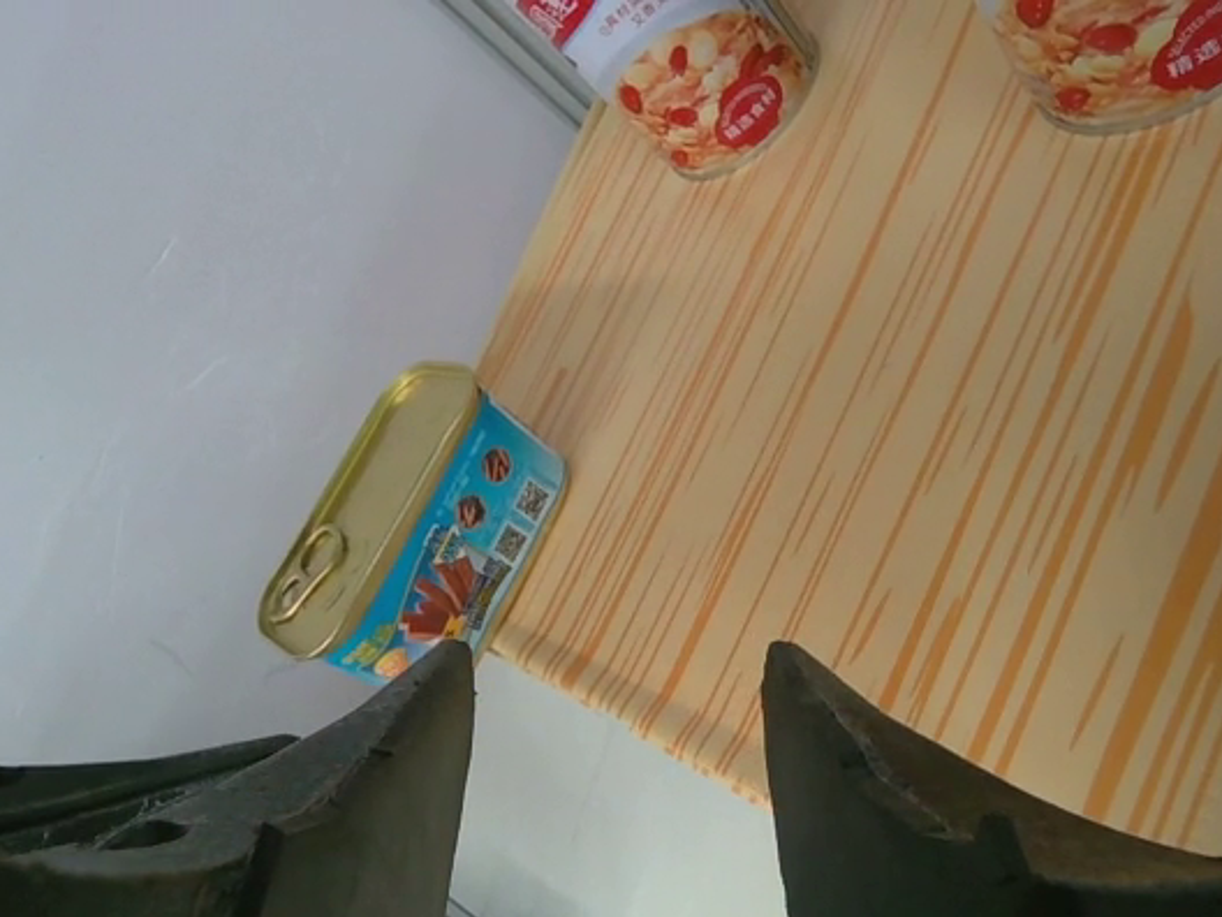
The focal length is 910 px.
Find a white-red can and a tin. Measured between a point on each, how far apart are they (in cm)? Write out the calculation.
White-red can: pixel (709, 75), depth ≈ 28.1 cm
Tin: pixel (406, 561), depth ≈ 26.2 cm
Gap in the image plane ≈ 17.6 cm
Depth gap = 28.1 − 26.2 = 1.9 cm
Straight-line distance = √(gap in the image plane² + depth gap²) = √(17.6² + 1.9²) = 17.7 cm
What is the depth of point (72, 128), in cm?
62.5
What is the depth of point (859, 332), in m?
0.243
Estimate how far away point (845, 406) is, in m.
0.237
